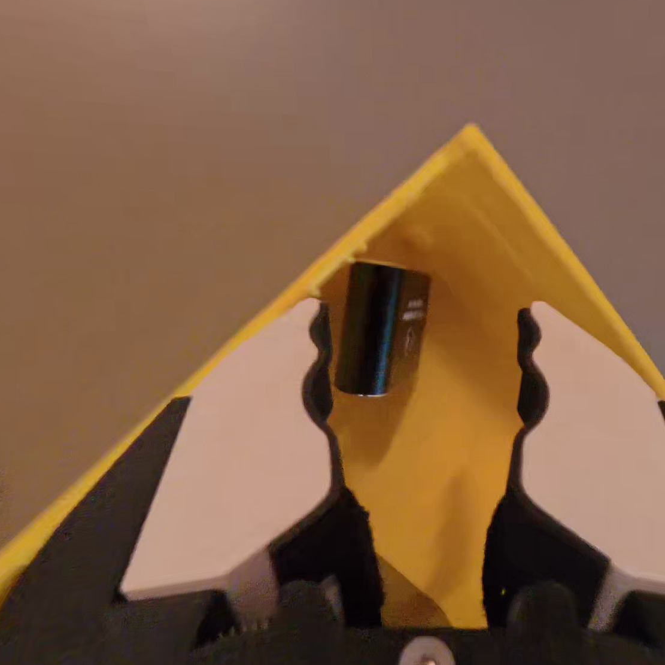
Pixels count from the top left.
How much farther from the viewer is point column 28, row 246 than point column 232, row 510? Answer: Approximately 15.8 centimetres
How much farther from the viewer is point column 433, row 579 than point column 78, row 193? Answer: Approximately 4.0 centimetres
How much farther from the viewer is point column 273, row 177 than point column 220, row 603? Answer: Approximately 17.4 centimetres
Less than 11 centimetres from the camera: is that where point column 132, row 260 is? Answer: No
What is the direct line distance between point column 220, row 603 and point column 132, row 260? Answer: Approximately 19.8 centimetres
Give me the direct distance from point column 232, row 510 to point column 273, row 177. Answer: Approximately 19.3 centimetres
